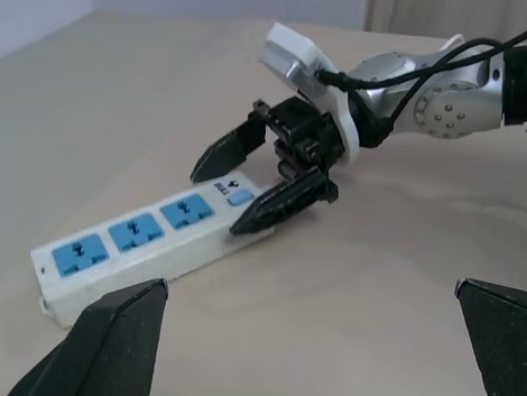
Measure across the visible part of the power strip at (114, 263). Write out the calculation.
Actual size ≈ 14.8 cm
Edges: (42, 291), (237, 216)
Apparent size = √((237 - 42)² + (291 - 216)²) = 209 px
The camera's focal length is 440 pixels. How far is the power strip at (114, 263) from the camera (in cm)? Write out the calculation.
Distance from the camera = focal length · actual size / apparent size = 440 · 14.8 / 209 = 31.2 cm
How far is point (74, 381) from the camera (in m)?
0.062
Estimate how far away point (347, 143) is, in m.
0.339
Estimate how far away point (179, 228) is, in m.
0.336
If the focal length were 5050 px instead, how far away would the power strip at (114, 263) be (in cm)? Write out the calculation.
Distance from the camera = focal length · actual size / apparent size = 5050 · 14.8 / 209 = 357.6 cm
